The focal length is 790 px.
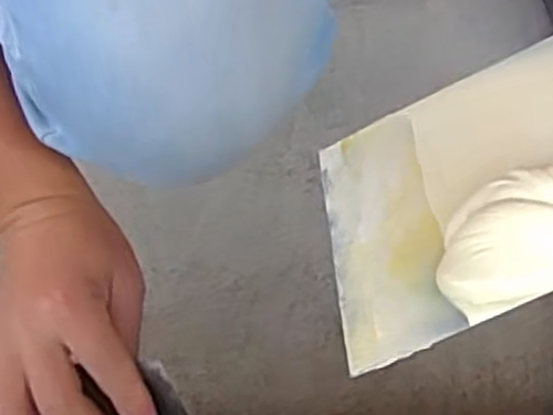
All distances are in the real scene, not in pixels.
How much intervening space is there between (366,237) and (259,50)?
0.705 feet

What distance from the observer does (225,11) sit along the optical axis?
0.384 meters

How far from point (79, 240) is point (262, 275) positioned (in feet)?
1.068

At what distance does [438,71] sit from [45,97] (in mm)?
464

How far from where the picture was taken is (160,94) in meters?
0.384

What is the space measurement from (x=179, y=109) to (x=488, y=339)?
495mm

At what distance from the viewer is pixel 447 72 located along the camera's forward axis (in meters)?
0.778

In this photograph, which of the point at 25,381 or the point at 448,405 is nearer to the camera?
the point at 25,381

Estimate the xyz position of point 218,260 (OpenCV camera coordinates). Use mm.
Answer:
(-53, 49, 797)

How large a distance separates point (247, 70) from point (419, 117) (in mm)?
191

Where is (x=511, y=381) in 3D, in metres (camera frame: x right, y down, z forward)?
(0.228, 0.166, 0.762)

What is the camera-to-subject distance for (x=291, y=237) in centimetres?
78.9

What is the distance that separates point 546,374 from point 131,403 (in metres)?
0.448

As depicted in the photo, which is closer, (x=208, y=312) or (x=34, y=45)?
(x=34, y=45)

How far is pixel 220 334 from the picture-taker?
795 mm

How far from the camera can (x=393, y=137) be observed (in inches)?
8.78

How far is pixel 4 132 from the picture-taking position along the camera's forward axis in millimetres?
494

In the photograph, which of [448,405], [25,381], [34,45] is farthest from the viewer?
[448,405]

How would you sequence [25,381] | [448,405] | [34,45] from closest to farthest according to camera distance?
1. [34,45]
2. [25,381]
3. [448,405]

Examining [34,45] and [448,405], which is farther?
[448,405]

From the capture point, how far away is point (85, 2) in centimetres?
37.4

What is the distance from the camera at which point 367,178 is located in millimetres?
220

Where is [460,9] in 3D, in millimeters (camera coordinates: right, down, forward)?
(190, -203, 779)
